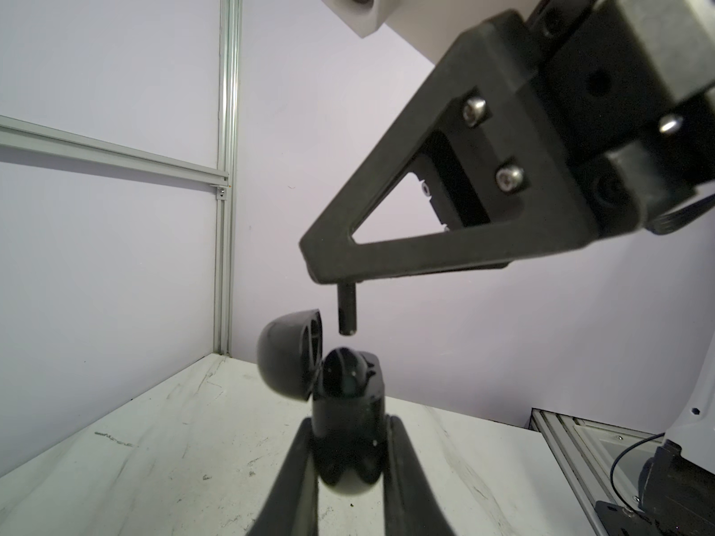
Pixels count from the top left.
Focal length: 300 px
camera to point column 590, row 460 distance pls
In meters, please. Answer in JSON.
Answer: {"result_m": 0.502}
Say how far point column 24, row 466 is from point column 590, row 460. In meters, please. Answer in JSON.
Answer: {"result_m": 0.809}
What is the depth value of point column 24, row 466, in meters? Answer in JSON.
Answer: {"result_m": 0.373}
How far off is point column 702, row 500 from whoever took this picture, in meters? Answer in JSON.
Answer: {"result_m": 0.274}
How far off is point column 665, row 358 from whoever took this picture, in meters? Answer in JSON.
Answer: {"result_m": 0.575}
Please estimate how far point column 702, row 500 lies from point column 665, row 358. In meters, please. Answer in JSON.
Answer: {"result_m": 0.404}
